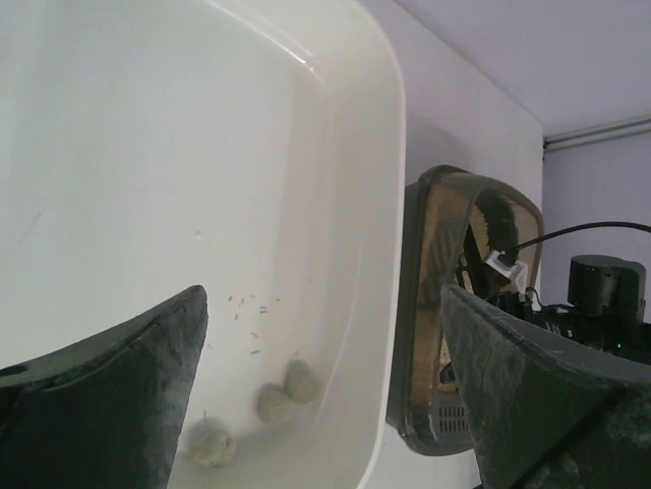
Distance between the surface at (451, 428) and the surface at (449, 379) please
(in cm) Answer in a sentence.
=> The distance of the surface at (451, 428) from the surface at (449, 379) is about 5.7 centimeters.
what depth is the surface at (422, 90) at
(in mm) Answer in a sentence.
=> The estimated depth of the surface at (422, 90) from the camera is 571 millimeters.
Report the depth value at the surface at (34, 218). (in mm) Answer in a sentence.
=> The distance from the camera to the surface at (34, 218) is 266 millimeters.
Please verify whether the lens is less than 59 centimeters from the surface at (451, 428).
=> Yep
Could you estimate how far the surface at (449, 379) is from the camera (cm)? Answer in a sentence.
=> The surface at (449, 379) sits 46.8 centimeters from the camera.
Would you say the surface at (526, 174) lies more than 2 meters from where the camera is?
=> Nope
